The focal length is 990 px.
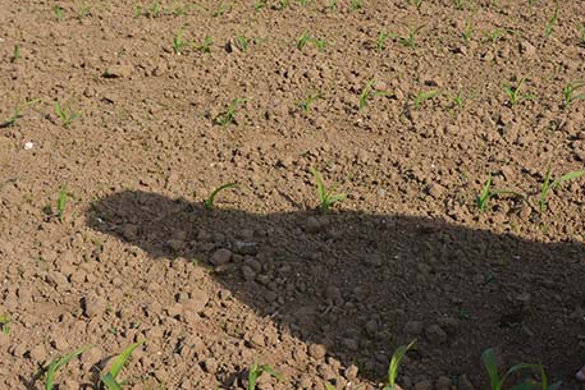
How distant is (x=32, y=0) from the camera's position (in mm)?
5240

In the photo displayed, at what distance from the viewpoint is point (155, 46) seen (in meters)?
4.45

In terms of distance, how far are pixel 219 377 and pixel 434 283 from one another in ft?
2.06

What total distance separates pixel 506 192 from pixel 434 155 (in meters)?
0.36

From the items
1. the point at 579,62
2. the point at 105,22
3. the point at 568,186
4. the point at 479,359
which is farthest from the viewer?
the point at 105,22

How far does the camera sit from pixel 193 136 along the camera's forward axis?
11.7 feet

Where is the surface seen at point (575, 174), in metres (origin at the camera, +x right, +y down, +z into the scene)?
(0.86, -0.06, 2.98)

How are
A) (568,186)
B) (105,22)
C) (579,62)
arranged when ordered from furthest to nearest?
(105,22) → (579,62) → (568,186)

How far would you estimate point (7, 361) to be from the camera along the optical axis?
2465 millimetres

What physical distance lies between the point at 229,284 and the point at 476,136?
3.69ft

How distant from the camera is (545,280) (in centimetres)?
261

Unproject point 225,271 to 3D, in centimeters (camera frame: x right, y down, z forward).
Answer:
(-18, 21, 275)

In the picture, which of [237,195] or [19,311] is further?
[237,195]

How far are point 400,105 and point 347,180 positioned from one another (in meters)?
0.62

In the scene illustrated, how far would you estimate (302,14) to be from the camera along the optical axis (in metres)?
4.77

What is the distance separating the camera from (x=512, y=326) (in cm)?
246

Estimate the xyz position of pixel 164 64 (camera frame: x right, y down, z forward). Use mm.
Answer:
(-535, -550, 4207)

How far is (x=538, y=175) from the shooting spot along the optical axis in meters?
3.08

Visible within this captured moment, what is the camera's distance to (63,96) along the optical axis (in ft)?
12.9

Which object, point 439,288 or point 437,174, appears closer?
point 439,288

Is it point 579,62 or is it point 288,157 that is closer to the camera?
point 288,157

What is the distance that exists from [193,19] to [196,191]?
1.83 m

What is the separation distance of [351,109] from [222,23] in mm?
1283
